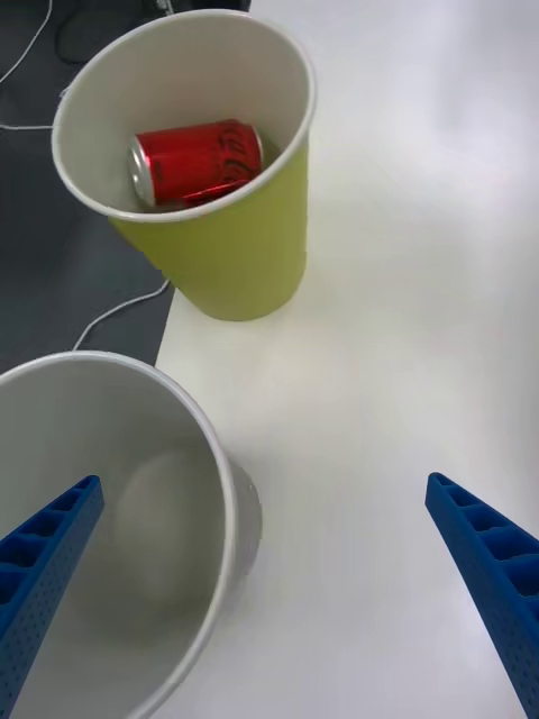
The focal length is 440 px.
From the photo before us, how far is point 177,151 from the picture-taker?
400mm

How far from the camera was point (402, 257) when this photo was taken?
0.515 meters

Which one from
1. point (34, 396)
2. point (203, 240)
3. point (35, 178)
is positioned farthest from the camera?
point (35, 178)

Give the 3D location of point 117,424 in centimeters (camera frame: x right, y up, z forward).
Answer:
(-12.9, -5.3, 37.8)

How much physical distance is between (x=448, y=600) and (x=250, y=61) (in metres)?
0.508

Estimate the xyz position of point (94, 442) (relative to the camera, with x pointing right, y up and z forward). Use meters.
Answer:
(-0.150, -0.070, 0.382)

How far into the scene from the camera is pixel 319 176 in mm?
573

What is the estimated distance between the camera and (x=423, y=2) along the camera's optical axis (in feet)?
2.133

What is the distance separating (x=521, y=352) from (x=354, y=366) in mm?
173

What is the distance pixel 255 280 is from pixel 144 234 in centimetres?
12.8

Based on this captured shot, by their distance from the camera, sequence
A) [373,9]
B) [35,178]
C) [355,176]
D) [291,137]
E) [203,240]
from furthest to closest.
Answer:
[35,178] > [373,9] > [355,176] > [291,137] > [203,240]

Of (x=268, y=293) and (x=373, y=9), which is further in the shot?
(x=373, y=9)

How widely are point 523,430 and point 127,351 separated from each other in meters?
1.199

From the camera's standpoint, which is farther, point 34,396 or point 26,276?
point 26,276

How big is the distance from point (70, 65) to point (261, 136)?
6.477 feet

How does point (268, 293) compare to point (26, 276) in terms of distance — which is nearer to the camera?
point (268, 293)

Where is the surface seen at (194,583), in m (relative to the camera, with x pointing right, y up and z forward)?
(-0.070, -0.212, 0.420)

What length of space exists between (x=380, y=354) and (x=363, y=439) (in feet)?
0.313

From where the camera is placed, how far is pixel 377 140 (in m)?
0.578

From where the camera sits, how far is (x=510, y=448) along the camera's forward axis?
0.427m

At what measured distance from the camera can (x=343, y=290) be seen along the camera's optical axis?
0.513 metres

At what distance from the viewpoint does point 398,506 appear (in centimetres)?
42.4

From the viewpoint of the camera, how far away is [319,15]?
26.73 inches
